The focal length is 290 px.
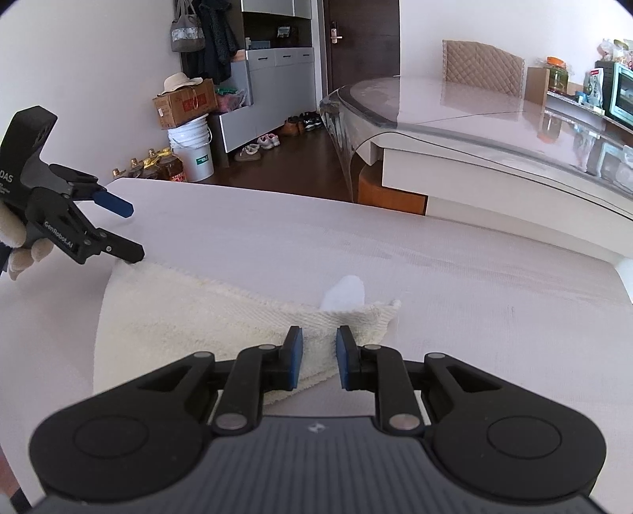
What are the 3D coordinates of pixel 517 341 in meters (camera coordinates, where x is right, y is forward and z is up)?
(0.137, 0.163, -0.050)

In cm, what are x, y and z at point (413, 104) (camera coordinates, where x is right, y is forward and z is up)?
(12.3, 32.0, 21.0)

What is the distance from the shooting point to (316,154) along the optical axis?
2.241 meters

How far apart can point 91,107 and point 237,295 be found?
6.338ft

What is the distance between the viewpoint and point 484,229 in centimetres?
26.4

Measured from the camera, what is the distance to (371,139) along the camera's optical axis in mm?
253

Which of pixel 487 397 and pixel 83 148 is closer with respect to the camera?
pixel 487 397

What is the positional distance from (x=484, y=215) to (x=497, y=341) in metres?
0.144

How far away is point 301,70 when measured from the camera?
2561mm

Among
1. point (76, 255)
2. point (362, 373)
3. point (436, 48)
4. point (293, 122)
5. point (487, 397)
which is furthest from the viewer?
point (293, 122)

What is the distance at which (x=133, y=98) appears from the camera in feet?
4.712

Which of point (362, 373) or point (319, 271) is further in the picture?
point (319, 271)

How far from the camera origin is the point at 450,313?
18.9cm

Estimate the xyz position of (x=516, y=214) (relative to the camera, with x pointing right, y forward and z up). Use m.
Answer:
(0.189, 0.231, 0.051)

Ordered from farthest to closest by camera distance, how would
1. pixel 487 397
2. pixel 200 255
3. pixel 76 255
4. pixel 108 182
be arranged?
pixel 108 182
pixel 200 255
pixel 76 255
pixel 487 397

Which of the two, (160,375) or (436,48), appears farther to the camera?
(436,48)

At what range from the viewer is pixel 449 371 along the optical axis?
81mm

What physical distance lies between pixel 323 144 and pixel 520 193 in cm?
242.7

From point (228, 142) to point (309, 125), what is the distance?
1.046 metres

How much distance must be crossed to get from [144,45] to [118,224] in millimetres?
2012

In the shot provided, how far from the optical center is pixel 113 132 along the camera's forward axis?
1404 mm

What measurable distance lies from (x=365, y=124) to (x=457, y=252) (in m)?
0.148

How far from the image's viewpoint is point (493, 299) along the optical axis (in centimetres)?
19.4
